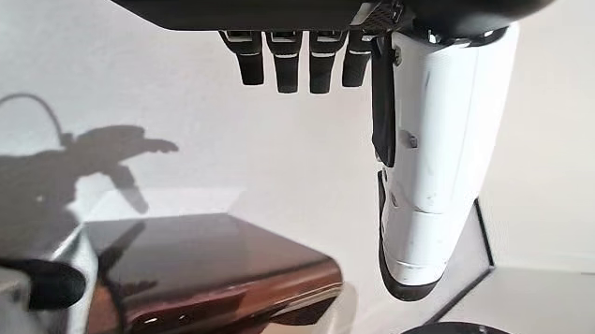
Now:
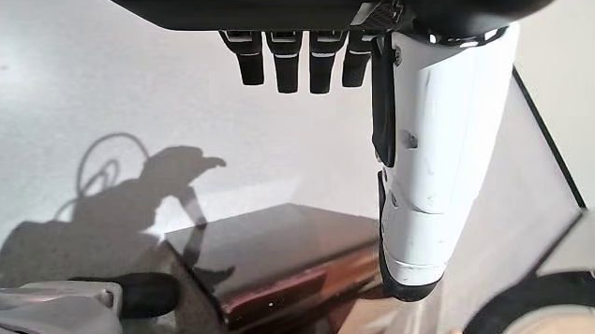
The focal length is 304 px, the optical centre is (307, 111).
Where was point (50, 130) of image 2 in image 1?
out of view
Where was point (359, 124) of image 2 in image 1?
[312, 148]
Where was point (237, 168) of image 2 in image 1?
[180, 167]
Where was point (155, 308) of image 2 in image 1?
[53, 301]
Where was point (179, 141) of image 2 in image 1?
[125, 127]
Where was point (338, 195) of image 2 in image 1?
[277, 213]
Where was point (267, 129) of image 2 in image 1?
[221, 134]
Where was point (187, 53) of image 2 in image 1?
[157, 39]
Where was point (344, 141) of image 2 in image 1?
[294, 162]
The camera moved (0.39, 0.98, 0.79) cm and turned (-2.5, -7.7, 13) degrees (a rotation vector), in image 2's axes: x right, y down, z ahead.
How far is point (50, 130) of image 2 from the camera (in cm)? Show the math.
Same point in image 1: out of view, so can't triangulate
Estimated depth: about 46.4 cm
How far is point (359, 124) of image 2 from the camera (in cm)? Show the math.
Same point in image 1: (312, 148)
Lens distortion: small
With the camera's turn undone = (312, 148) rotated by (2.5, 7.7, -13) degrees = (360, 128)
Parallax in y = 128 - 124 = 4 px, too small to triangulate
Estimated depth: about 73.0 cm
